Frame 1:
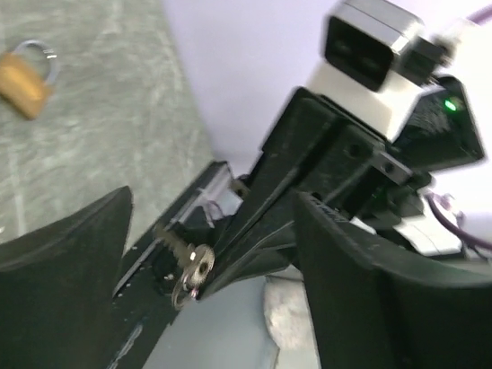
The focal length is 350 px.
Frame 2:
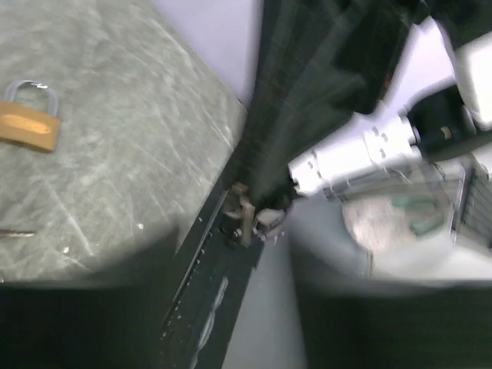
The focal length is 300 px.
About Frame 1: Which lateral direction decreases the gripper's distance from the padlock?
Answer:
left
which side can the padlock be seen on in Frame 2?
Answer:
left
